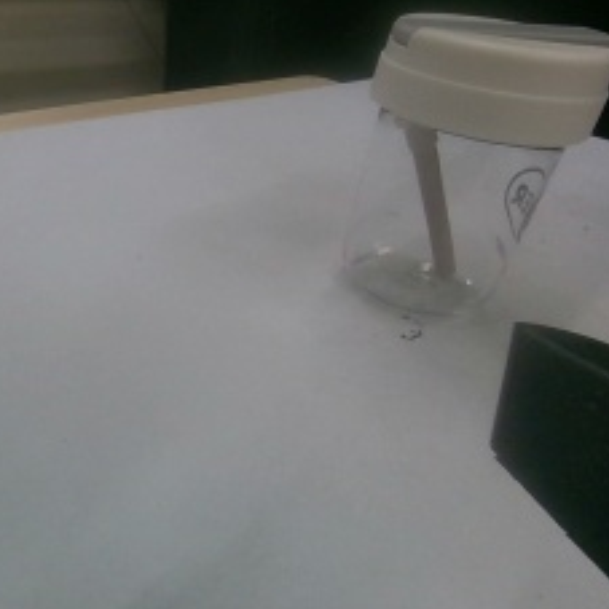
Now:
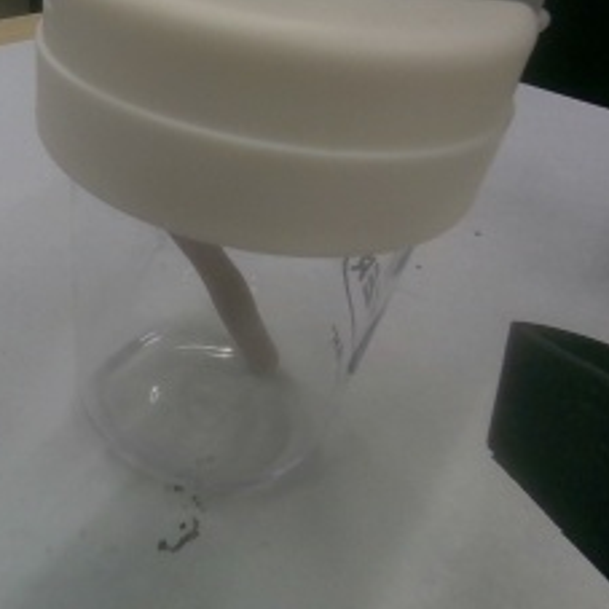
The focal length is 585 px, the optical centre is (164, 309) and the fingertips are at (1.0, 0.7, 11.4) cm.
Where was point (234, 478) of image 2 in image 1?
[439, 316]
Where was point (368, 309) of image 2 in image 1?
[522, 228]
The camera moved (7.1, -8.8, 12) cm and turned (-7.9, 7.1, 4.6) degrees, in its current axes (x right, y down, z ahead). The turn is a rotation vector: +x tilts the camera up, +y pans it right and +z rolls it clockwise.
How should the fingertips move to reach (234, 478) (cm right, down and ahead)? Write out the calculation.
Match in image 1: (439, 316)
Lens distortion: small
Corrected for the turn = (439, 316) rotated by (7.9, -7.1, -4.6) degrees = (354, 218)
Disparity in y = 218 - 478 = -260 px
Pixels from centre = 218 - 309 = -91 px
Depth = (focal length * move down - pixels from centre * move ahead) / disparity = (585 * (-8.8) - (-91) * 12) / (-260) = (-5148 - (-1092)) / (-260) = -4056 / (-260) = 15.6 cm
Right of the camera = (x - centre x) * depth / focal length = (234 - 164) * 15.6 / 585 = 1.9 cm
Down from the camera = (y - centre y) * depth / focal length = (478 - 309) * 15.6 / 585 = 4.5 cm
From the fingertips = (right, down, depth) - fingertips = (1.9, 4.5, 15.6) - (1.0, 0.7, 11.4) = (0.9, 3.8, 4.2) cm
Is that point where the fingertips would close? no
